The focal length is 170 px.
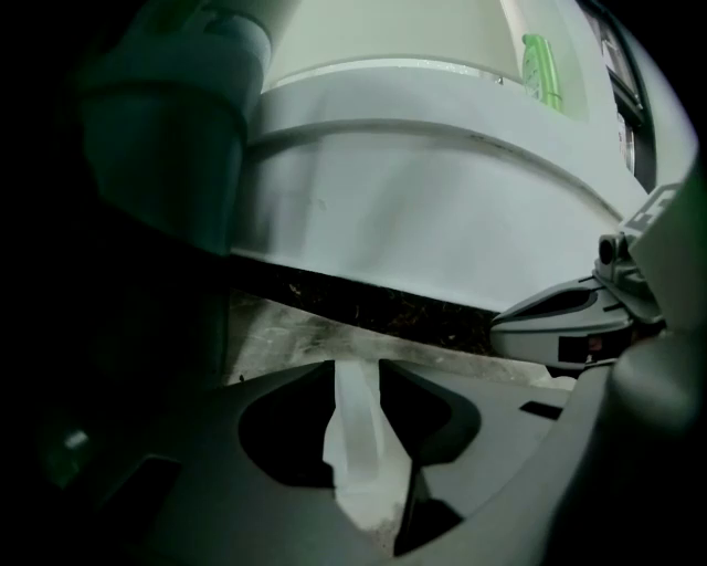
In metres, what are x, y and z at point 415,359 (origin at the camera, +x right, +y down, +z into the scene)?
(0.104, 0.133, 0.255)

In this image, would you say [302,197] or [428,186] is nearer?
[428,186]

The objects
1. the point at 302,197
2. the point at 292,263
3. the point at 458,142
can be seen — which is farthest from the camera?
the point at 292,263

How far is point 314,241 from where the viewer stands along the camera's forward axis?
0.287 meters

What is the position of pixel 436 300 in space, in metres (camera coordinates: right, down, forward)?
(0.131, 0.031, 0.246)

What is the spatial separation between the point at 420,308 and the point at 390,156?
23.7 centimetres

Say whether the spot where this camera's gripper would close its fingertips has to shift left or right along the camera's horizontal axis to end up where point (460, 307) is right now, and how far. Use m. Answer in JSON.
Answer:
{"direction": "right", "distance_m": 0.162}

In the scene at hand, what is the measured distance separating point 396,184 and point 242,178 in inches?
12.28

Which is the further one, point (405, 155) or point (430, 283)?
point (430, 283)

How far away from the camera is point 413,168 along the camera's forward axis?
19.9 cm

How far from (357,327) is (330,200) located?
23.2 centimetres

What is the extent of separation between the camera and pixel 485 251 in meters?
0.209

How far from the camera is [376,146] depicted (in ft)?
0.658

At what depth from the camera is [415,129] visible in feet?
0.574

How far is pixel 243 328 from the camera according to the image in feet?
0.884

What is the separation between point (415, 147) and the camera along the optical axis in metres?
0.186

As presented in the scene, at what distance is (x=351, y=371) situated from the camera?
0.737 feet

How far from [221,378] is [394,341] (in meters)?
0.284

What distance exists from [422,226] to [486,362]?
0.903 ft

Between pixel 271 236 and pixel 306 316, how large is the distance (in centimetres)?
17.9

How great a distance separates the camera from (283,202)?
10.91 inches

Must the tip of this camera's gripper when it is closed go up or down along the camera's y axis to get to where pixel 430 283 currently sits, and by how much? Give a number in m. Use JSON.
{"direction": "up", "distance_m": 0.049}

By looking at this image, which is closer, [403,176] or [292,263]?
[403,176]

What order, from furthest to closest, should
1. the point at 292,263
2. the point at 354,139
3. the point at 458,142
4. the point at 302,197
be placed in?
the point at 292,263 > the point at 302,197 > the point at 354,139 > the point at 458,142

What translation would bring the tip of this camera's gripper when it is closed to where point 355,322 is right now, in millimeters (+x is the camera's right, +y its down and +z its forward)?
(-6, 25, 198)

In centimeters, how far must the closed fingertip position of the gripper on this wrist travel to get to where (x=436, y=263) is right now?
19.4

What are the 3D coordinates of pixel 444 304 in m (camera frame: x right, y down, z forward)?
(0.144, 0.038, 0.244)
